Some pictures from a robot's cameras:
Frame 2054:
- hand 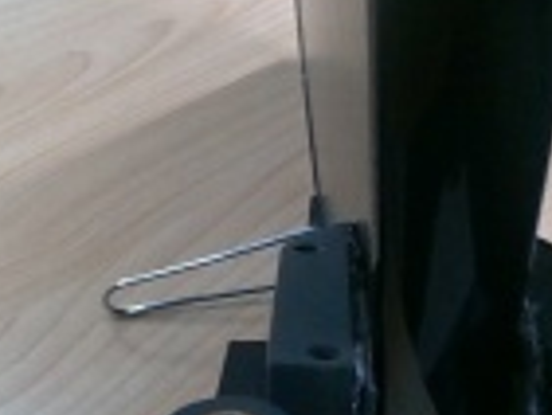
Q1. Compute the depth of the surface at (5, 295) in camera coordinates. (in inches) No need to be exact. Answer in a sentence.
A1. The estimated depth of the surface at (5, 295) from the camera is 10in.

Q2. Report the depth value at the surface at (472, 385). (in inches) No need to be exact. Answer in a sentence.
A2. The surface at (472, 385) lies at roughly 3in from the camera.

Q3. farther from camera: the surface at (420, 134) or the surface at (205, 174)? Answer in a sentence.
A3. Measured from the camera, the farther of the surface at (420, 134) and the surface at (205, 174) is the surface at (205, 174).

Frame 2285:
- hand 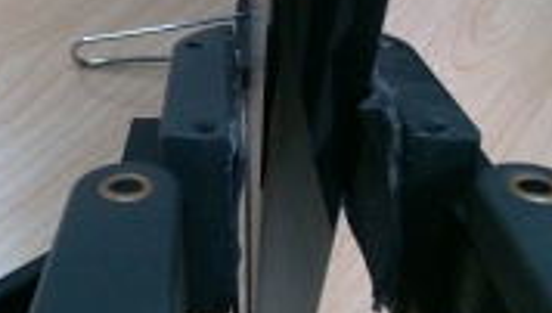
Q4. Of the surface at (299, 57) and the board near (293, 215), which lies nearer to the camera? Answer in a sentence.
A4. Between the board near (293, 215) and the surface at (299, 57), the nearer to the camera turns out to be the surface at (299, 57).

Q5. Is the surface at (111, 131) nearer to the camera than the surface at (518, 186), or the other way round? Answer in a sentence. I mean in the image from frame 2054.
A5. Between the surface at (111, 131) and the surface at (518, 186), the nearer to the camera turns out to be the surface at (518, 186).

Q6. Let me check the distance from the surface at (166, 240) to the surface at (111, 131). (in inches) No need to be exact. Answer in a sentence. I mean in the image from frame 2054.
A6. The real-world distance between the surface at (166, 240) and the surface at (111, 131) is approximately 2in.

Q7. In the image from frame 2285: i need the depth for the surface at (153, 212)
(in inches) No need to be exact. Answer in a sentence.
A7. In camera coordinates, the surface at (153, 212) has a depth of 3in.

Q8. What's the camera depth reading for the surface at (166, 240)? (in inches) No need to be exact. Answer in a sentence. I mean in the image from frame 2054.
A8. The image puts the surface at (166, 240) at a depth of 12in.

